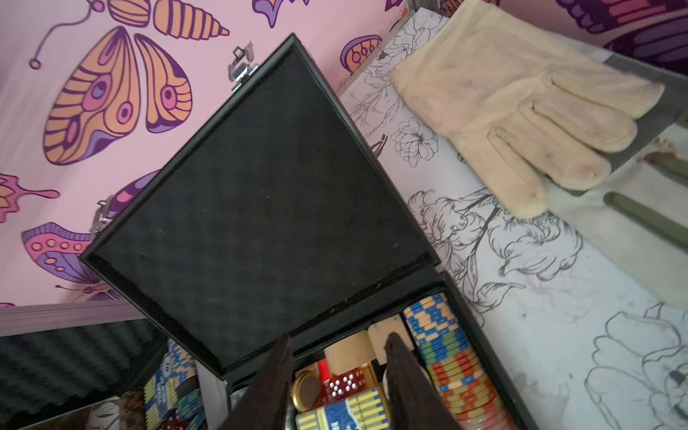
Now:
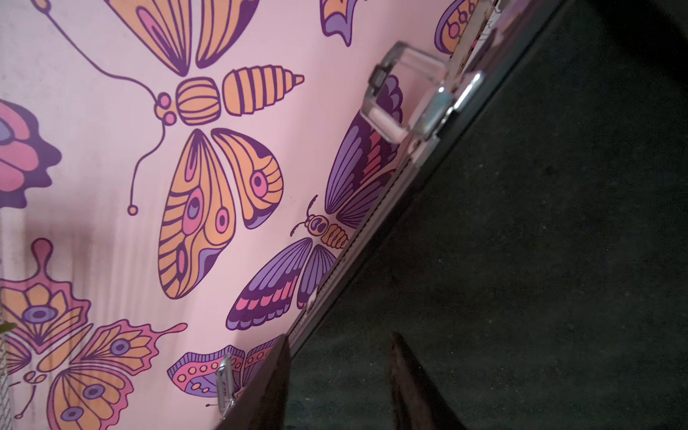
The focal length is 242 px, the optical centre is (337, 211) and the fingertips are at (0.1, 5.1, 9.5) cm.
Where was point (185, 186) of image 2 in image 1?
[96, 68]
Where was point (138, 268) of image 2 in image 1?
[22, 118]
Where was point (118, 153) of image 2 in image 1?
[33, 9]
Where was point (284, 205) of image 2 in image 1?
[188, 125]
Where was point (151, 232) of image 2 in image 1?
[48, 92]
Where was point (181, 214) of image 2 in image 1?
[85, 89]
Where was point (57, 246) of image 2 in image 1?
out of view
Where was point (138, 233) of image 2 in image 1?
[34, 87]
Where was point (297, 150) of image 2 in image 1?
[211, 84]
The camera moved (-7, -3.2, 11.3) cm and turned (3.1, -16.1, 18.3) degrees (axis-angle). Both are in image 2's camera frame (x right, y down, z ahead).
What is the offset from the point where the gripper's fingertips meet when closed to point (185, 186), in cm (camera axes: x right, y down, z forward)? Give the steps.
In image 1: (96, 68)
Lens distortion: small, but non-square pixels can throw off triangulation
Depth ≈ 23.3 cm
Right of the camera ≈ -14.7 cm
Down from the camera ≈ -2.2 cm
Offset = (right, down, depth) - fingertips = (-14.7, -2.2, 23.3) - (0.1, 5.1, 9.5) = (-14.8, -7.3, 13.8) cm
Would the fingertips close on that exact spot? no
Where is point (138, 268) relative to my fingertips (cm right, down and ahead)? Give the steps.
In image 1: (22, 118)
Lens distortion: small, but non-square pixels can throw off triangulation
Depth ≈ 24.8 cm
Right of the camera ≈ -20.5 cm
Down from the camera ≈ 5.5 cm
Offset = (right, down, depth) - fingertips = (-20.5, 5.5, 24.8) - (0.1, 5.1, 9.5) = (-20.6, 0.4, 15.3) cm
Would the fingertips close on that exact spot? no
